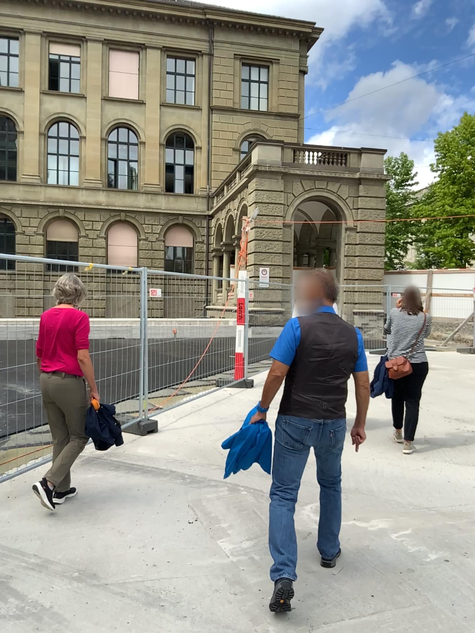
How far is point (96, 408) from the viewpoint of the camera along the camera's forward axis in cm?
404

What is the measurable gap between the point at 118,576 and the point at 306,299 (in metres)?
1.91

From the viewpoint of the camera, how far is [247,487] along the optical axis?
4.35 metres

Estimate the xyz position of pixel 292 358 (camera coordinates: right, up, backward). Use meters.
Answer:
(0.29, -0.23, -2.83)

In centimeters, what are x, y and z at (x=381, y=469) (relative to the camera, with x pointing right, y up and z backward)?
(128, -139, -475)

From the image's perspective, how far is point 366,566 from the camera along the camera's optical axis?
3086mm

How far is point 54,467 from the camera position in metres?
3.98

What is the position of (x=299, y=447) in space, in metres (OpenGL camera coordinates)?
(0.32, -0.71, -2.81)

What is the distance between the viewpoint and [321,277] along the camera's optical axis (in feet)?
9.70

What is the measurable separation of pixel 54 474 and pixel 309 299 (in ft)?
7.97

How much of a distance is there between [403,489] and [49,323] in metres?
3.08

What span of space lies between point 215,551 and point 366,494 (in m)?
1.45

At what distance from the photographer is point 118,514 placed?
12.7 ft

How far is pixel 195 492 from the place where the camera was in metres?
4.25

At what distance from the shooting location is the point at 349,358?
2834 millimetres

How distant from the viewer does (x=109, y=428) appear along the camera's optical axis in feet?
13.2

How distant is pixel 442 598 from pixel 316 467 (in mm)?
903

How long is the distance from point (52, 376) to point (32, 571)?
4.60 feet
